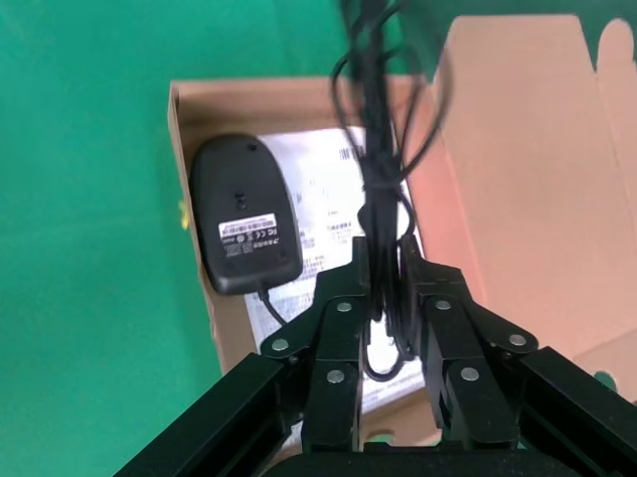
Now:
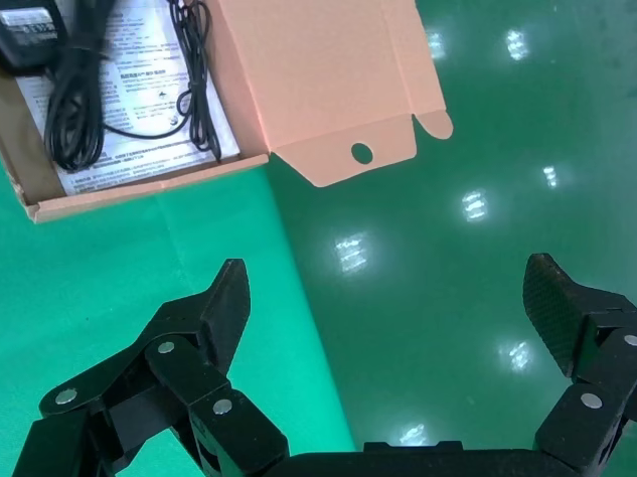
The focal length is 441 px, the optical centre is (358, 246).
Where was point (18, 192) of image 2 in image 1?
hidden
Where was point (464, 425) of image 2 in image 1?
out of view
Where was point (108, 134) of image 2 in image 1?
hidden
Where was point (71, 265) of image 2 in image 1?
out of view
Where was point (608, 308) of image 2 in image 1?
on the gripper
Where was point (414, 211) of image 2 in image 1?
hidden
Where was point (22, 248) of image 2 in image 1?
out of view
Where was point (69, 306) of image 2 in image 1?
out of view
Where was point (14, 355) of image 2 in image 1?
out of view
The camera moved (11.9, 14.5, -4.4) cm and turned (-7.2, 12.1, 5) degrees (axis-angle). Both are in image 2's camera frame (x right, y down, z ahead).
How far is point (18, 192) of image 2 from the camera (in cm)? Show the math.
Same point in image 1: hidden, so can't triangulate
Depth ≈ 30.0 cm
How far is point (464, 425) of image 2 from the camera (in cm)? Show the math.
Same point in image 1: out of view, so can't triangulate
Depth ≈ 58.4 cm
